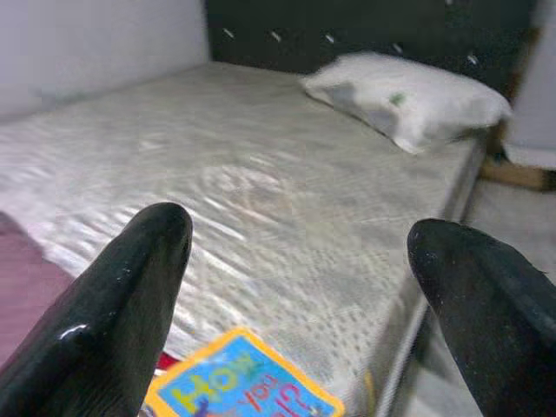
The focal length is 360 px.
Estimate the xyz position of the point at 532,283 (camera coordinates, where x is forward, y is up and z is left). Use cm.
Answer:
(6.4, -1.4, -4.5)

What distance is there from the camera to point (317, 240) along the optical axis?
64.3 centimetres

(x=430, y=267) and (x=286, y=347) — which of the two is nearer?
(x=430, y=267)

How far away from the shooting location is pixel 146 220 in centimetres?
8.5

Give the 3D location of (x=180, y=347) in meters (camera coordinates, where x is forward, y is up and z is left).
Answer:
(0.469, -0.184, 0.133)

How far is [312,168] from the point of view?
0.86 metres

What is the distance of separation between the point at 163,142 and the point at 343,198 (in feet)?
1.76

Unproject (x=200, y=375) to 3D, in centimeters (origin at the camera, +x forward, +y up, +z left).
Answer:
(41.0, -19.4, 9.3)

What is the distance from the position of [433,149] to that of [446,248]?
3.095 ft

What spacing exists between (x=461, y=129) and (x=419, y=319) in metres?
0.61

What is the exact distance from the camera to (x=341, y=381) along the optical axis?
0.43 metres

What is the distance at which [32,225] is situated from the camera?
0.69 metres

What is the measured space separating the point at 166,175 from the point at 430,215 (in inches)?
23.13

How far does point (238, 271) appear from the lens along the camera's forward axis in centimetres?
58.1

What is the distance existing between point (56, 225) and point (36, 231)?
34 millimetres

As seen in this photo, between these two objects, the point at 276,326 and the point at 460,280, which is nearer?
the point at 460,280

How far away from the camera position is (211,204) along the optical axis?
0.74m

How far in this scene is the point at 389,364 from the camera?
1.606 ft

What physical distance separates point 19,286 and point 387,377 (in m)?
0.55

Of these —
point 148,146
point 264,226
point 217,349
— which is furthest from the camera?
point 148,146

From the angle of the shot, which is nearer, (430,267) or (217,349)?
(430,267)

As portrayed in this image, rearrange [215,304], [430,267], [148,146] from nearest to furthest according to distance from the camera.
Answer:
[430,267] → [215,304] → [148,146]

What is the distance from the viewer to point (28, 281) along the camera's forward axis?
53.2 centimetres
